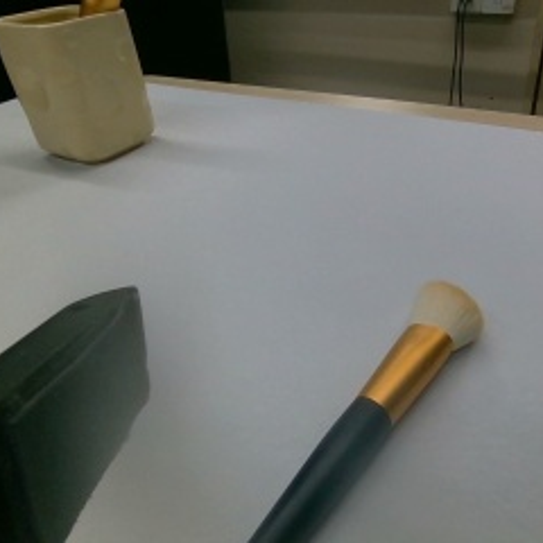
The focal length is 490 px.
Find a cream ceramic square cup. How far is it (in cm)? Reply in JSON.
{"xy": [69, 53], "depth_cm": 36.1}
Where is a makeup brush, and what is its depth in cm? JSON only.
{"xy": [444, 326], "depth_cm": 20.6}
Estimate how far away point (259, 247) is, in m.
0.29
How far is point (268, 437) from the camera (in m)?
0.19
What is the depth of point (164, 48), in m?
1.18
